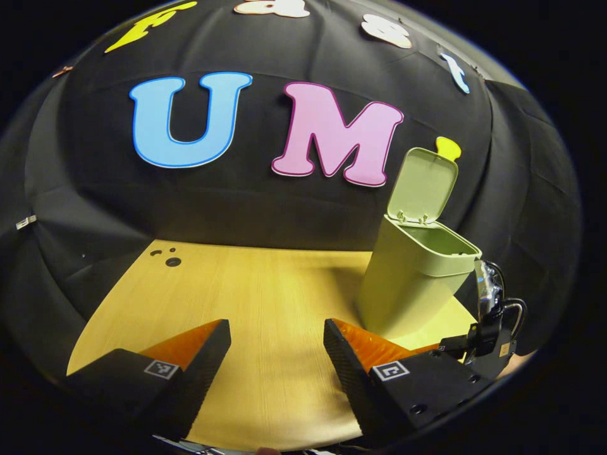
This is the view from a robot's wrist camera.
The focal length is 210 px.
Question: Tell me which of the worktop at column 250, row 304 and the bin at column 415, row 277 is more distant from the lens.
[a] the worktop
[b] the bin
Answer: [a]

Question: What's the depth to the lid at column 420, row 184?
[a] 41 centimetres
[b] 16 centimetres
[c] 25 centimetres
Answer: [a]

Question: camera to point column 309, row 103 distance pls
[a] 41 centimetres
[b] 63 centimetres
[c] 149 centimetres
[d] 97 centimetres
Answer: [a]

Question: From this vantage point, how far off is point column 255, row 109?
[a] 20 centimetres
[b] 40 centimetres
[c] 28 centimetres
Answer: [b]

